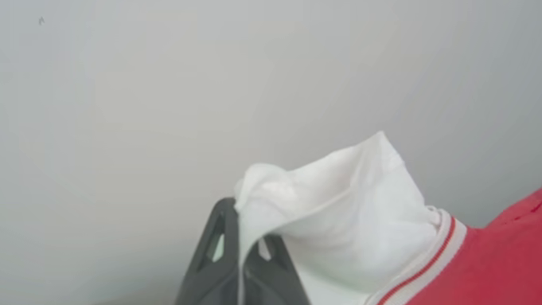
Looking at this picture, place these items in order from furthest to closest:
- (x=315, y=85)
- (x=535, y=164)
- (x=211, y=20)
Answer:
1. (x=535, y=164)
2. (x=315, y=85)
3. (x=211, y=20)

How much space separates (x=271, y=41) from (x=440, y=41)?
0.229 m

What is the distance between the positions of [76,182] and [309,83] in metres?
0.360

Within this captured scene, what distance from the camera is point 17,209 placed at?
1.693 ft

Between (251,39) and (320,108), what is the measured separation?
149 millimetres

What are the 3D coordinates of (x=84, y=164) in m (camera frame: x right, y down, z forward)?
(-0.268, 0.017, 0.544)

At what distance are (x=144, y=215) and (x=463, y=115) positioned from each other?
1.716ft

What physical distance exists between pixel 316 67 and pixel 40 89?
0.358m

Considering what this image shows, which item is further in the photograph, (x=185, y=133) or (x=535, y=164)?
(x=535, y=164)

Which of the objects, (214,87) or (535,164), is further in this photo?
(535,164)

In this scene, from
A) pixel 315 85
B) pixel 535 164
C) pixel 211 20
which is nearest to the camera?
pixel 211 20

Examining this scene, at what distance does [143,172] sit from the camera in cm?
57.9

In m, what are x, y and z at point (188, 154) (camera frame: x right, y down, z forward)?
(-0.124, 0.004, 0.579)

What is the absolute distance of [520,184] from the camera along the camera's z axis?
764 mm

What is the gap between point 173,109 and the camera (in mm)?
532

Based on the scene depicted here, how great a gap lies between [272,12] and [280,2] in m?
0.014

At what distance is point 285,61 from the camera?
51.9 cm

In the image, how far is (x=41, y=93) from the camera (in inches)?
18.92

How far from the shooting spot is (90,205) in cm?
55.7

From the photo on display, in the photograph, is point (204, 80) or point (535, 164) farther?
point (535, 164)

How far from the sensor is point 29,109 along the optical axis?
48.9 centimetres

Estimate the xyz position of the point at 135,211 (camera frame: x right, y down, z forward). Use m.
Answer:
(-0.208, 0.091, 0.586)

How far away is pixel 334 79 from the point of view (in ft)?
1.795
